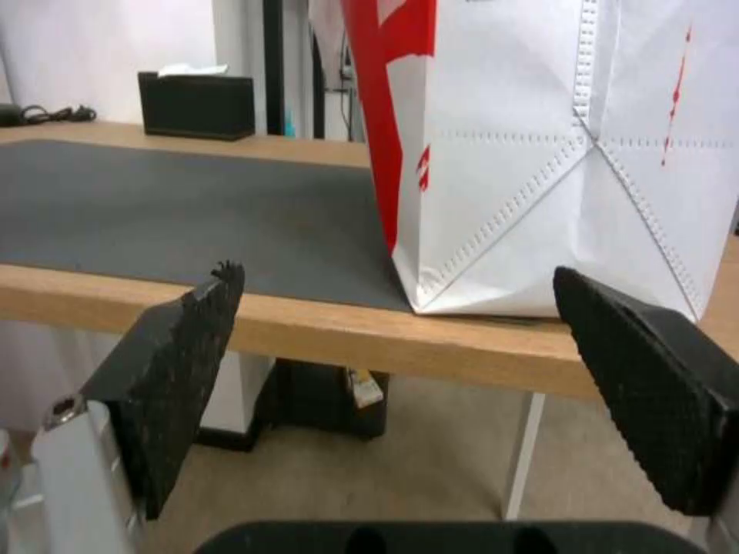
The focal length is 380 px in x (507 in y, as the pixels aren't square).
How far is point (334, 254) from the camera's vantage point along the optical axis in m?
0.371

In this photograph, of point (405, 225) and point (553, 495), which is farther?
point (553, 495)

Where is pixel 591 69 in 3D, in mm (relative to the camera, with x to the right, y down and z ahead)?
(140, -100, 237)

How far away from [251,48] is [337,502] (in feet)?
3.363

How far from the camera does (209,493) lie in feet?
3.627

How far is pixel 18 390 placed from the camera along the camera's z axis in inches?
49.79

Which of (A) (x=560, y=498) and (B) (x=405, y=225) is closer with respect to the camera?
(B) (x=405, y=225)

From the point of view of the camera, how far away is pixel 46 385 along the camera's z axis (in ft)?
4.106

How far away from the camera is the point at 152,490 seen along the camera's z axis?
7.9 centimetres

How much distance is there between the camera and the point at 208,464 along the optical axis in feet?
3.860

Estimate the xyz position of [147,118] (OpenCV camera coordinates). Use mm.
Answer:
(-482, -258, 797)

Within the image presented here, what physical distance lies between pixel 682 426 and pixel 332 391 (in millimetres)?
1322

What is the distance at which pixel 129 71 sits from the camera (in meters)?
0.902

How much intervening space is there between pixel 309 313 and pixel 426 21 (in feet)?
0.570

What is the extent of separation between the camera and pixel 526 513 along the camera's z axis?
1.083 metres

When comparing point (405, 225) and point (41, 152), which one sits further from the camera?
point (41, 152)

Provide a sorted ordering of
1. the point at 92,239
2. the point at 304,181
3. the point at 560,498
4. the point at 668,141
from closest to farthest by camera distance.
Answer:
1. the point at 668,141
2. the point at 92,239
3. the point at 304,181
4. the point at 560,498

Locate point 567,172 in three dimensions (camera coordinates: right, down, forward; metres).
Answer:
(0.134, -0.054, 0.254)

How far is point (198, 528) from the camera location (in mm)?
1026

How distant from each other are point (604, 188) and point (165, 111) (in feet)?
2.724

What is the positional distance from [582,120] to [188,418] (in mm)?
260

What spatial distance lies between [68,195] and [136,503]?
1.719 ft

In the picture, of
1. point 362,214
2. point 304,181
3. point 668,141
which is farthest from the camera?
point 304,181
